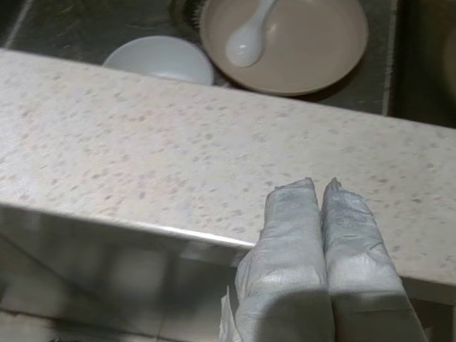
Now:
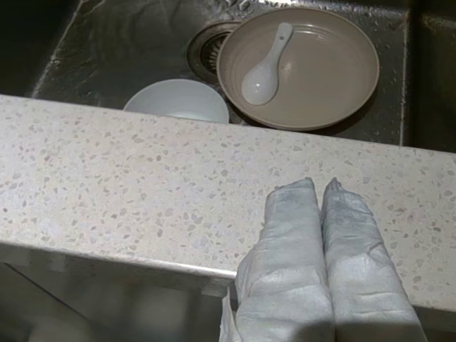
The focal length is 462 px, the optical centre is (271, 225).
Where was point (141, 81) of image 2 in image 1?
[122, 36]
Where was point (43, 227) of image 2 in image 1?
[22, 185]
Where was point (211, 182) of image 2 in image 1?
[195, 146]
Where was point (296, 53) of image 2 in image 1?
[283, 14]
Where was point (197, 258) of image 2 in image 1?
[180, 221]
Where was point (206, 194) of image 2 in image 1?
[189, 158]
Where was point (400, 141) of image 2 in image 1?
[384, 110]
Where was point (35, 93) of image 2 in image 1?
[9, 43]
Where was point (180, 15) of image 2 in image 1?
out of view
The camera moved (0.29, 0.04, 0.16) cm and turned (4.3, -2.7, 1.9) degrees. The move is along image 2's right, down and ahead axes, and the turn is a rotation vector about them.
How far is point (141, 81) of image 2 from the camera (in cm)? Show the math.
Match in image 1: (122, 36)
Lens distortion: small
Without the rotation = (122, 36) rotated by (-4.3, 2.7, -1.9) degrees = (144, 82)
Parallax in x = 144 - 141 = 3 px, too small to triangulate
Estimated depth: about 62.0 cm
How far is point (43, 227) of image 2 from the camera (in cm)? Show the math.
Match in image 1: (22, 185)
Lens distortion: small
Without the rotation = (22, 185) rotated by (-4.3, 2.7, -1.9) degrees = (50, 228)
Parallax in x = 50 - 43 = 7 px, too small to triangulate
Estimated depth: about 26.8 cm
